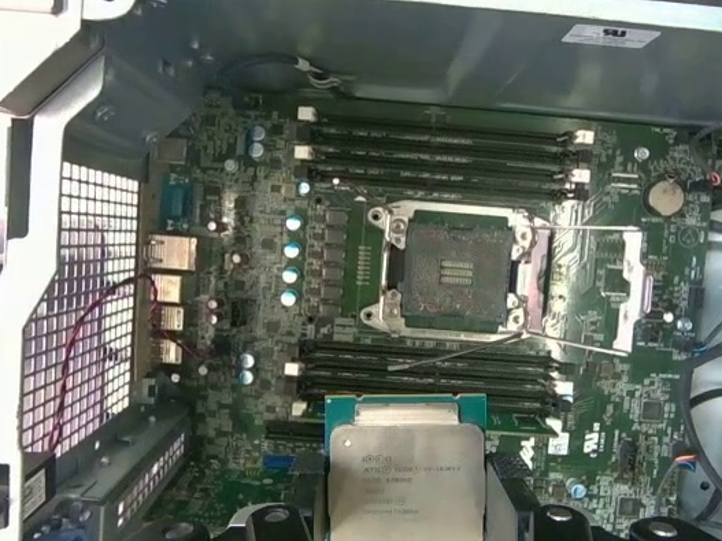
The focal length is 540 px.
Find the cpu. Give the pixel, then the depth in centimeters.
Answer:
[403,492], 14.4 centimeters

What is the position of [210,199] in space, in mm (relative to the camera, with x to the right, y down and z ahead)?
(-84, -40, 304)

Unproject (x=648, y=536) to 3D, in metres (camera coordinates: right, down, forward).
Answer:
(0.055, 0.050, 0.101)

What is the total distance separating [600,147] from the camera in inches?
11.89

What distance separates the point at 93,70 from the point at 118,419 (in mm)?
166

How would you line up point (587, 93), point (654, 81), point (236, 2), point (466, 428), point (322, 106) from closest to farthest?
point (466, 428), point (236, 2), point (654, 81), point (587, 93), point (322, 106)

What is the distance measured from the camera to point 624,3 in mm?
150

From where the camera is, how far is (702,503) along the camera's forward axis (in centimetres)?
32.7

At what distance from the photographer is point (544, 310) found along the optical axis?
1.008ft

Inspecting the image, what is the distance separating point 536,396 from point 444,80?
0.18 m

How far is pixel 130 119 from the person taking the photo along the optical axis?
0.21 m

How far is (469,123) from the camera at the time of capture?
30.0cm

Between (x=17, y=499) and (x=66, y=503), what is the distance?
47 mm

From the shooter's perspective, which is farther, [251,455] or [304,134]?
[251,455]

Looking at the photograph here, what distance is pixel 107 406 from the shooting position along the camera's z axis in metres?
0.25

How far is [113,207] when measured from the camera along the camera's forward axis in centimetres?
24.1

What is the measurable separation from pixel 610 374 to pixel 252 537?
0.27 m

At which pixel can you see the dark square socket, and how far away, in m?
(456, 271), 0.303 m

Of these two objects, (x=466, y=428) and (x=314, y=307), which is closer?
(x=466, y=428)
